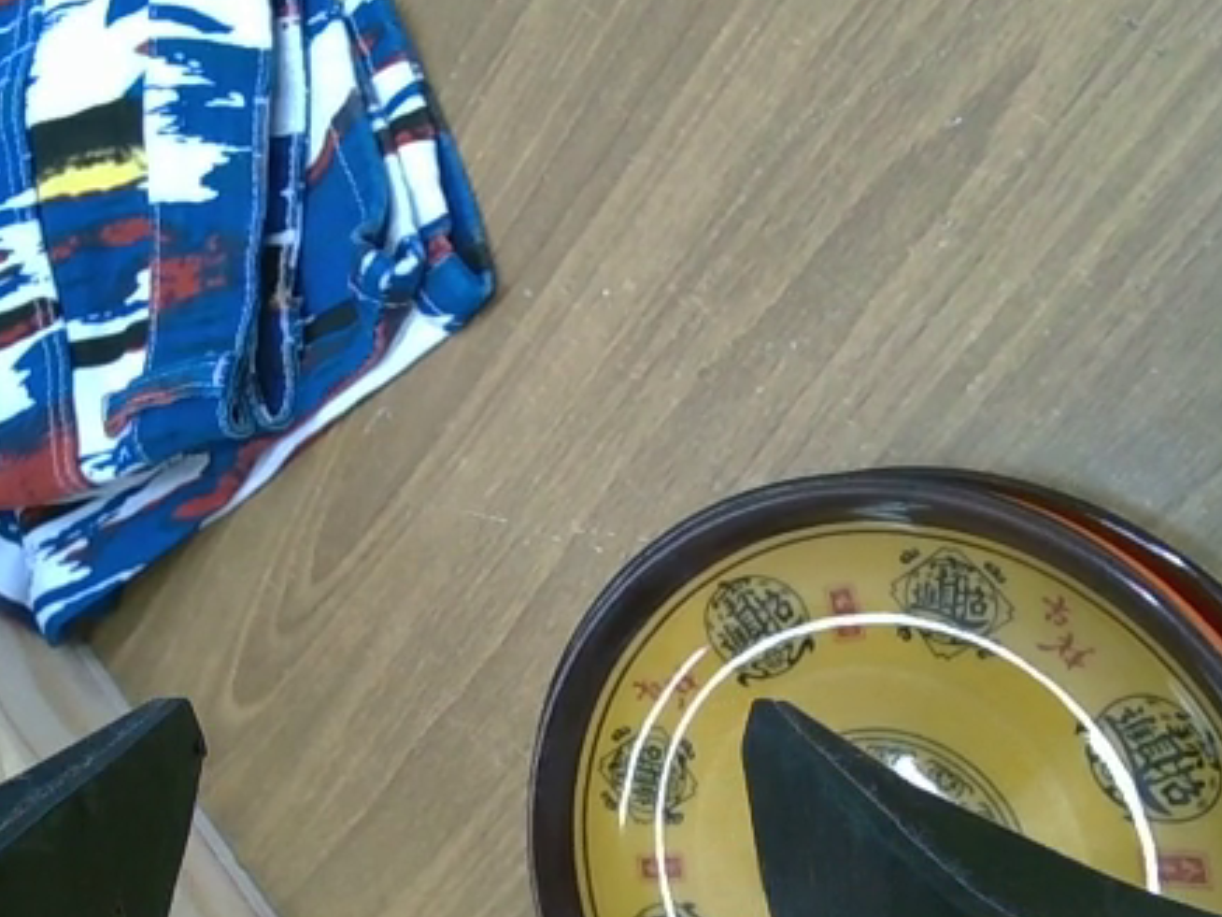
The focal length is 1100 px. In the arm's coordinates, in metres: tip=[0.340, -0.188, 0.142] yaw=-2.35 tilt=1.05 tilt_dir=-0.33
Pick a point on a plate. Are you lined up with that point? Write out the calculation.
Plate: pixel (945, 621)
Going straight down, the gripper lands at: (820, 681)
Error right in the picture ~ 0.035 m
Error up in the picture ~ 0.014 m
Picture right, in the arm's axes = (cos(yaw), sin(yaw)) = (cos(-2.35), sin(-2.35)) = (-0.703, -0.711)
Picture up, in the arm's axes = (-sin(yaw), cos(yaw)) = (0.711, -0.703)
Move = error right * picture right + error up * picture up = 0.035 * (-0.703, -0.711) + 0.014 * (0.711, -0.703) = (-0.015, -0.035) m
Goal = tip + move = (0.340, -0.188) + (-0.015, -0.035) = (0.325, -0.223) m
Length of the move = sqrt((-0.015)**2 + (-0.035)**2) = 0.038 m
Lined up (within 0.02 m)? 0.038 >= 0.02, so no
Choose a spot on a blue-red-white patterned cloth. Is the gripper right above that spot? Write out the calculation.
Blue-red-white patterned cloth: pixel (144, 211)
Going straight down, the gripper lands at: (820, 681)
Error right in the picture ~ -0.197 m
Error up in the picture ~ 0.141 m
Picture right, in the arm's axes = (cos(yaw), sin(yaw)) = (cos(-2.35), sin(-2.35)) = (-0.703, -0.711)
Picture up, in the arm's axes = (-sin(yaw), cos(yaw)) = (0.711, -0.703)
Move = error right * picture right + error up * picture up = -0.197 * (-0.703, -0.711) + 0.141 * (0.711, -0.703) = (0.239, 0.041) m
Goal = tip + move = (0.340, -0.188) + (0.239, 0.041) = (0.579, -0.147) m
Length of the move = sqrt(0.239**2 + 0.041**2) = 0.242 m
Lined up (within 0.02 m)? 0.242 >= 0.02, so no
